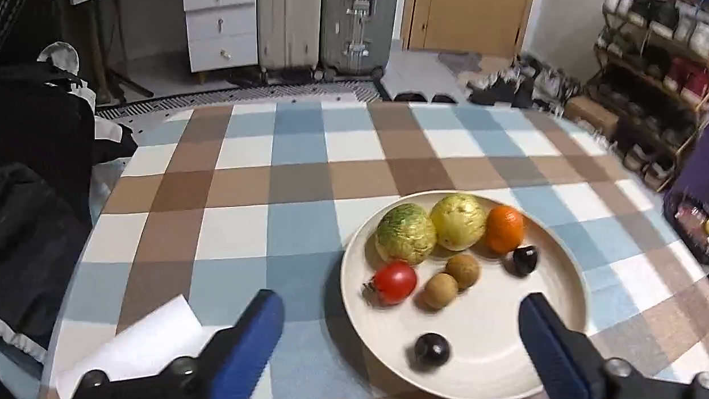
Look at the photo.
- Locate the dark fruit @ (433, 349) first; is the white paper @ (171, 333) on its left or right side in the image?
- left
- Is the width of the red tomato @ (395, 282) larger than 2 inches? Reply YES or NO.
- NO
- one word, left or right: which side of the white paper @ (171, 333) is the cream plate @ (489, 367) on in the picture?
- right
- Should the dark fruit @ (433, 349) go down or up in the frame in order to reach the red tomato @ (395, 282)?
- up
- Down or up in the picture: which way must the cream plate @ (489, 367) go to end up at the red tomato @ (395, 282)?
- up
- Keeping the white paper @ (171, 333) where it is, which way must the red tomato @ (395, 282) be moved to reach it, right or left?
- left
